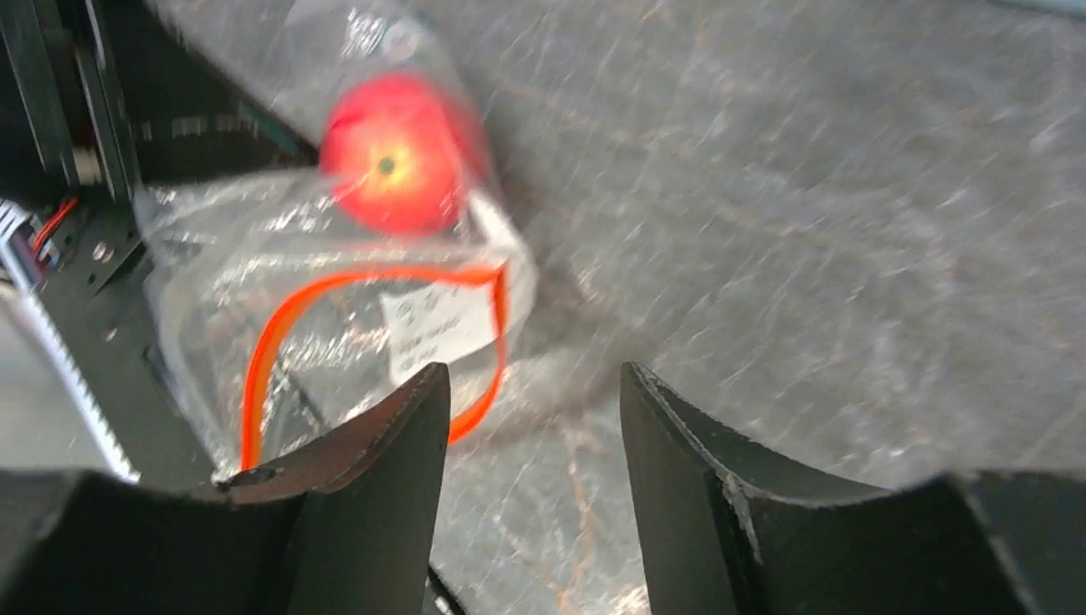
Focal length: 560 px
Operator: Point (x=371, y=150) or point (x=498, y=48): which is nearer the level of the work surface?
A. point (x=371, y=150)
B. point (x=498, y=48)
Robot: B
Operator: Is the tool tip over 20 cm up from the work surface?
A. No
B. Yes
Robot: A
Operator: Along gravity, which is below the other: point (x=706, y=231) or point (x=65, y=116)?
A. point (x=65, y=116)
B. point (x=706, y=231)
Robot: B
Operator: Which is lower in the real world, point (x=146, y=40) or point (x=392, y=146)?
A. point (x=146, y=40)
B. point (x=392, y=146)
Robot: B
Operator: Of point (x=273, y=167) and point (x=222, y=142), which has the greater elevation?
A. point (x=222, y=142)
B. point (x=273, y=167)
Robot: A
